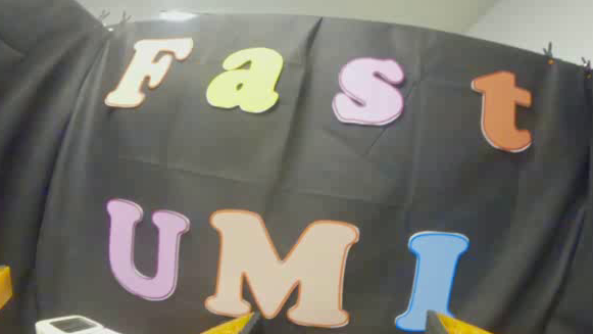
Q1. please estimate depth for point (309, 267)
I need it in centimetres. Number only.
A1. 75.2

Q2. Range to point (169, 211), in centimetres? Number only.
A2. 83.3

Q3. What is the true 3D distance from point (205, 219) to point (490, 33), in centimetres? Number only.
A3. 202.8

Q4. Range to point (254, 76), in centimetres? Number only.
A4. 89.5

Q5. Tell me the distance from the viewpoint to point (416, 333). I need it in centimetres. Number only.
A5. 67.9

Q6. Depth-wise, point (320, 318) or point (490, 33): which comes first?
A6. point (320, 318)

